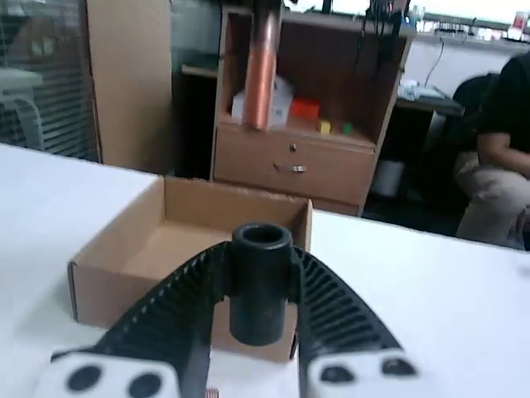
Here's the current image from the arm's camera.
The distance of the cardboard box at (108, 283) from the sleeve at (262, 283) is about 0.147m.
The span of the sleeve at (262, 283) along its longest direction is 0.042m.
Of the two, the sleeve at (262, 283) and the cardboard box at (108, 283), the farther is the cardboard box.
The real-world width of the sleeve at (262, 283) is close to 0.020m.
